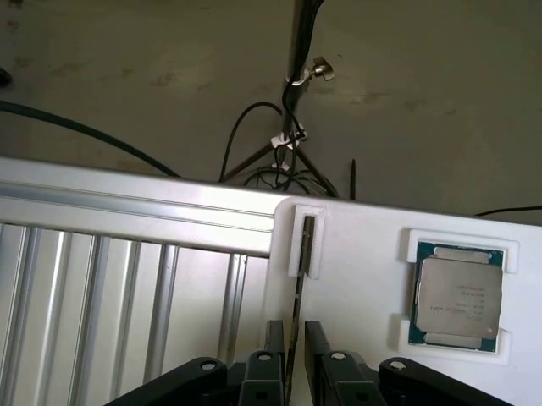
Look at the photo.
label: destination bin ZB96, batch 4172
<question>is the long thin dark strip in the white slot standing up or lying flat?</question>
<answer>it's standing up on its edge in the slot.</answer>
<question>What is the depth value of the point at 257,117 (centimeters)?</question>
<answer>107.6</answer>
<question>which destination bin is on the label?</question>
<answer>the destination bin is ZB96.</answer>
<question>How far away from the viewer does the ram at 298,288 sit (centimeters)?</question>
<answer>18.2</answer>
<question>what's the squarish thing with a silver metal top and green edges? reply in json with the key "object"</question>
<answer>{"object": "cpu"}</answer>
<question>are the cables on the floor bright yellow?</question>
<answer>no, the cables on the floor are black.</answer>
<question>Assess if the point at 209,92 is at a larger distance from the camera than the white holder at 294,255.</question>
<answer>yes</answer>
